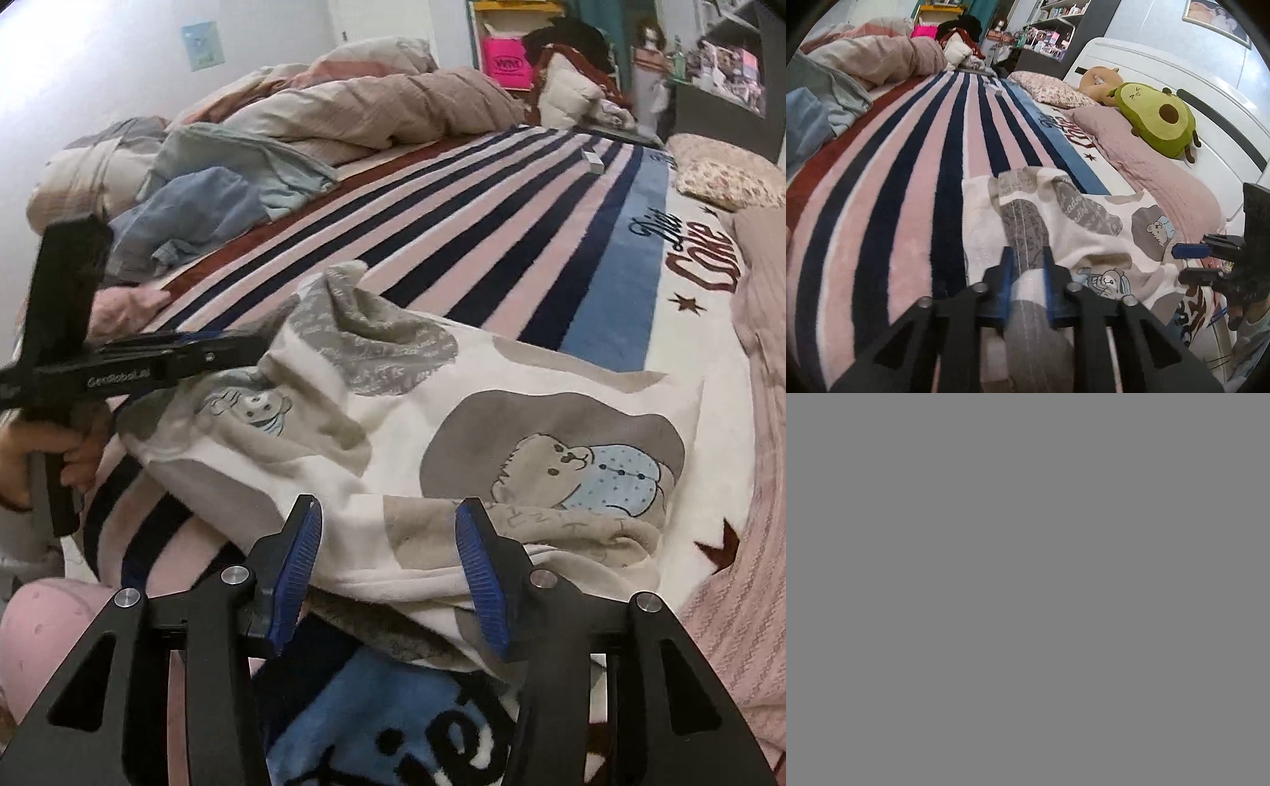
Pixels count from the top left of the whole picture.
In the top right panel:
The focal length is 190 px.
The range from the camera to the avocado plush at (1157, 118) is 0.489 m.
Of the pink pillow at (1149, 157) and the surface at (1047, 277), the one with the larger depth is the pink pillow at (1149, 157).
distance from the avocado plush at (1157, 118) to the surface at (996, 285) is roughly 0.721 m
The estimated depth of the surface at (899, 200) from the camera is 0.160 m.
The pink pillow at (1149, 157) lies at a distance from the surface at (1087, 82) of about 0.764 m.
